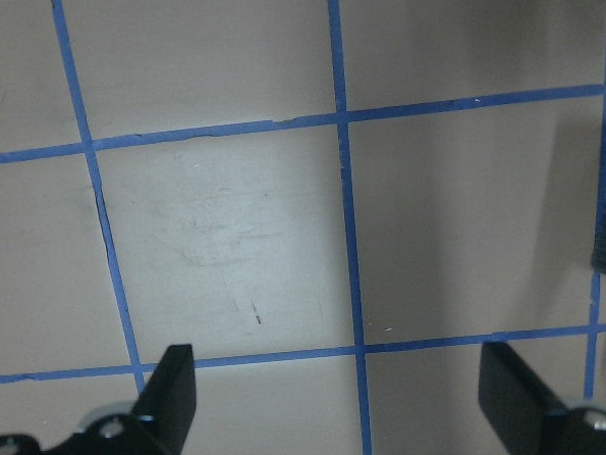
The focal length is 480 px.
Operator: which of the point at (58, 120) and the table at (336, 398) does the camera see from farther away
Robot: That's the table at (336, 398).
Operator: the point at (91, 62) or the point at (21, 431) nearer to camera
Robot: The point at (91, 62), by the look of it.
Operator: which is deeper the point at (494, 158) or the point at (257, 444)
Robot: I think the point at (257, 444).
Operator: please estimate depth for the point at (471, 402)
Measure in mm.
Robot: 510 millimeters, roughly.
